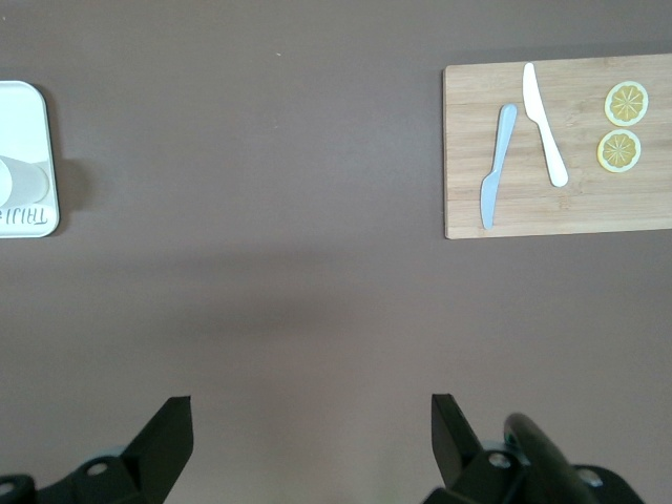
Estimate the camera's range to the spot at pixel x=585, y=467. I'd say 0.099 m.
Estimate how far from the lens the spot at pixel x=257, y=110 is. 0.578 m.
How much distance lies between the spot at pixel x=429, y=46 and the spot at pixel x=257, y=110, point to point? ~0.258 m
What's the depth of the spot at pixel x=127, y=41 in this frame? Maybe 0.565 m.
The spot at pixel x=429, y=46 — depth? 0.563 m, roughly.
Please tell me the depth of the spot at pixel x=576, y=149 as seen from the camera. Depth: 0.572 m.
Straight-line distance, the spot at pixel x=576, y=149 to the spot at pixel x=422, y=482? Roughly 0.568 m in a straight line.
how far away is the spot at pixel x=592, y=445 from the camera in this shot Looks like 0.650 m.
